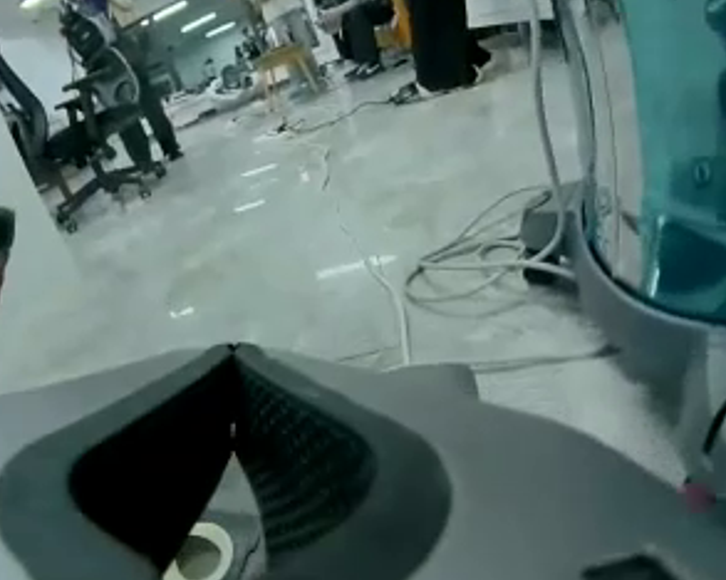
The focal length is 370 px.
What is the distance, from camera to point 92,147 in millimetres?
1337

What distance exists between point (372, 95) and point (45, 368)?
6.025 ft

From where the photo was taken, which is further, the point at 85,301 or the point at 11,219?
the point at 85,301

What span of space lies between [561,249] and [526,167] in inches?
14.29

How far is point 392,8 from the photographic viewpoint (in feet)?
7.465

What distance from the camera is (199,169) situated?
5.165 ft

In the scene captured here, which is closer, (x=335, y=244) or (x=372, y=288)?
(x=372, y=288)

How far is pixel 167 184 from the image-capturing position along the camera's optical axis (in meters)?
1.546

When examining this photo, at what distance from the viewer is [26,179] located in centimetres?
79.5

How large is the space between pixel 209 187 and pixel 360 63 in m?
1.848

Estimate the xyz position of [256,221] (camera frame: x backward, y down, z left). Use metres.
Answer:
(-0.849, -0.152, 0.244)

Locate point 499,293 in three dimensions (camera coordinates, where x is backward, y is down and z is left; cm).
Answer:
(-46.4, 0.8, -15.9)

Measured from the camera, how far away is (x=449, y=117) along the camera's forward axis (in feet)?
3.507

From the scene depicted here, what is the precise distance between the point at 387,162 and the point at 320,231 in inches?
12.72

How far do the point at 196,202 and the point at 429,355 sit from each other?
1010 millimetres

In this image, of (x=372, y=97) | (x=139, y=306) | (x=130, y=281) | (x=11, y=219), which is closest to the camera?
(x=11, y=219)

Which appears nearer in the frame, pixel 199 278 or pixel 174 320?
pixel 174 320

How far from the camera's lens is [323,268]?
2.020 feet

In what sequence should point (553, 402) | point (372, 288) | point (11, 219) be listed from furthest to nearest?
1. point (372, 288)
2. point (553, 402)
3. point (11, 219)

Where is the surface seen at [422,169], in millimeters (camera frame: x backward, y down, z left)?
(-824, -255, -139)

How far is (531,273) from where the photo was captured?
447 millimetres

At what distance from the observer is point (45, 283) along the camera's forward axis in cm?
84.7

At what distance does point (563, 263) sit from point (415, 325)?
6.76 inches
